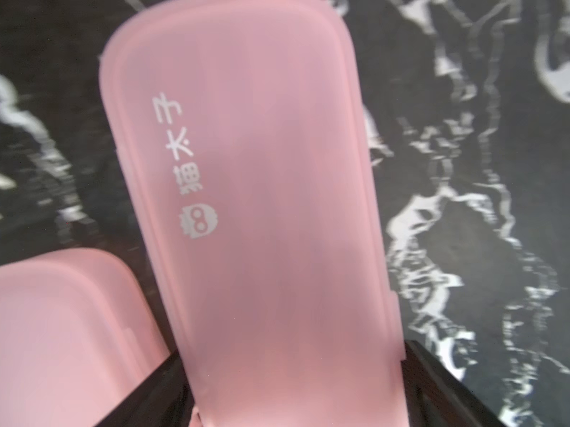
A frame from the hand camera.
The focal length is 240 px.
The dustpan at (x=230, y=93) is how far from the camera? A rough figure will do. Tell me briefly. It's 9 centimeters away.
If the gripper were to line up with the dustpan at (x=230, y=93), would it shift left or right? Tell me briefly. Should be left.
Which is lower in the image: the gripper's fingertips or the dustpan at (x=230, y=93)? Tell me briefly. The gripper's fingertips are lower in the image.
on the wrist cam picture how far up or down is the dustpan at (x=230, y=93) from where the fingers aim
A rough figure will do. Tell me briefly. Go 9 centimeters up.
